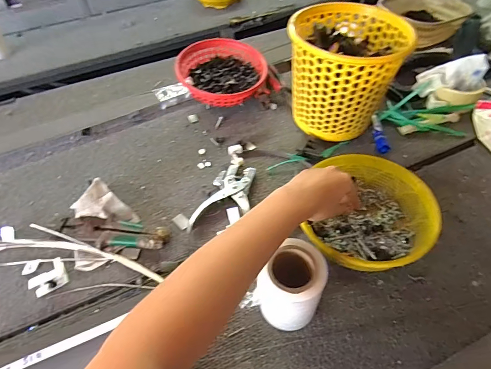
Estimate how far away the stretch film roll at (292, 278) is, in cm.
40.8
